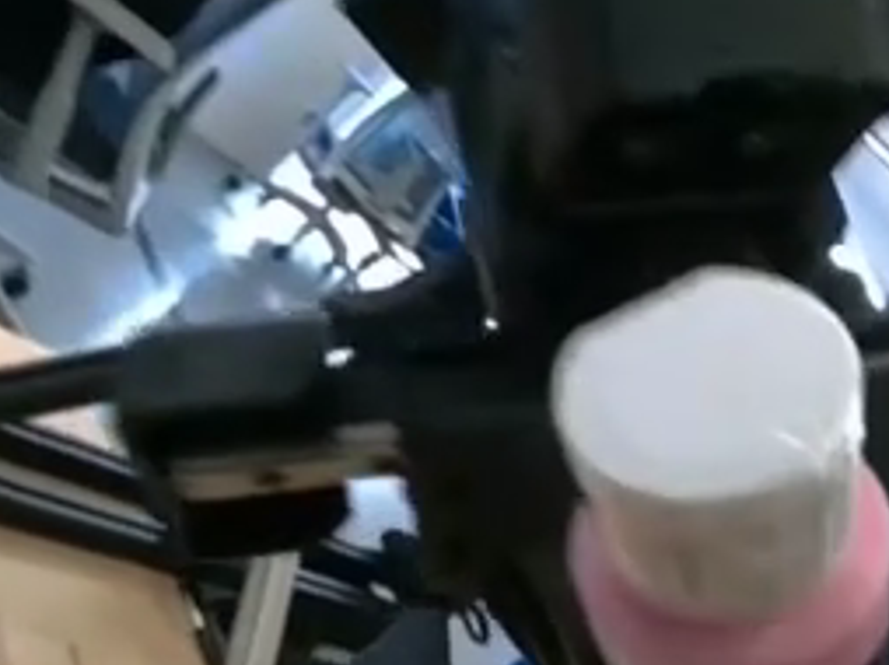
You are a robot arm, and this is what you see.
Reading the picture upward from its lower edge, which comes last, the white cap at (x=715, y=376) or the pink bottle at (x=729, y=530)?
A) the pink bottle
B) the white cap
B
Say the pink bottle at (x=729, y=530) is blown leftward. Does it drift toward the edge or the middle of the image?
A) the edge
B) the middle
B
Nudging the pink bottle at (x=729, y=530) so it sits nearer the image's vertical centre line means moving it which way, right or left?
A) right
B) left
B
